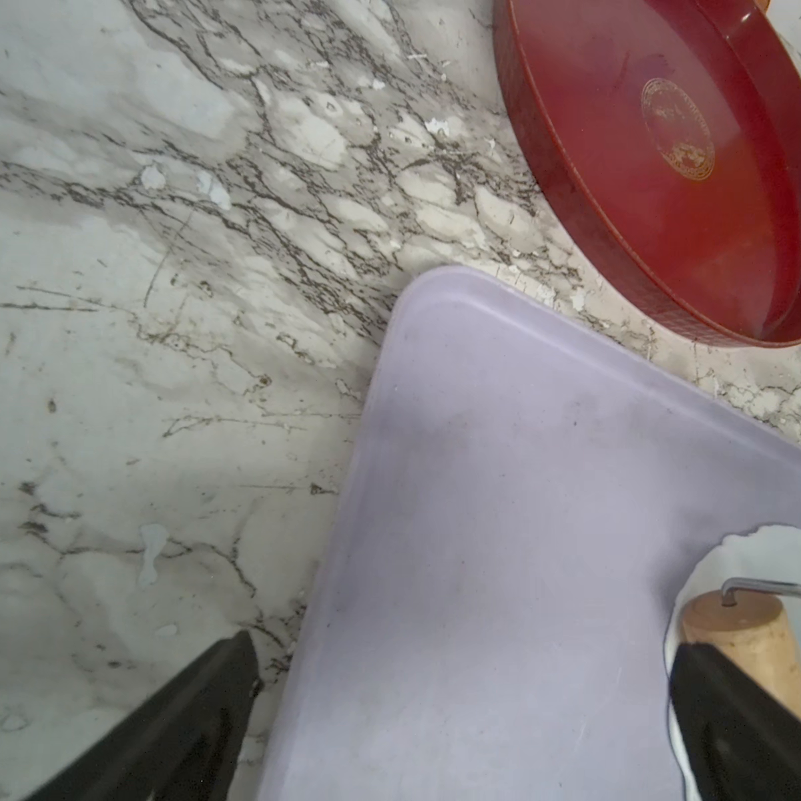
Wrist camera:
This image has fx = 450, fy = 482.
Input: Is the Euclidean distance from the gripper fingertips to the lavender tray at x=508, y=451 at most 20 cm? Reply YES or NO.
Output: YES
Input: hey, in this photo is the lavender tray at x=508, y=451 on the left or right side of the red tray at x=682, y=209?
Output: Left
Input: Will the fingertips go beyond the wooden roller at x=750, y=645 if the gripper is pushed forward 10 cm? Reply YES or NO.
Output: YES
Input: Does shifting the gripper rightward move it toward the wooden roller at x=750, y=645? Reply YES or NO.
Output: YES
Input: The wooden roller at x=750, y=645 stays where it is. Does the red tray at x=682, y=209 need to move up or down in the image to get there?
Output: Down
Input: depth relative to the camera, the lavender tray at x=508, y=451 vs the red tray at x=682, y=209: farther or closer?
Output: Closer
